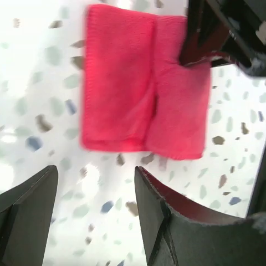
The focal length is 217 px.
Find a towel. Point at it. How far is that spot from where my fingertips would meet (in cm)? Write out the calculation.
Where the fingertips would meet: at (95, 170), depth ≈ 14.8 cm
Towel: at (137, 83), depth ≈ 23.8 cm
Ahead = object depth - fingertip depth = 23.8 - 14.8 = 9.0 cm
Right of the fingertips ≈ 4.1 cm
Down from the fingertips ≈ -8.1 cm
Straight-line distance = √(ahead² + right² + down²) = √(9.0² + 4.1² + (-8.1)²) = 12.8 cm
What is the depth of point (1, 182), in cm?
22.0
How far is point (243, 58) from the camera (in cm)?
12.2
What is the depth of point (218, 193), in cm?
30.9
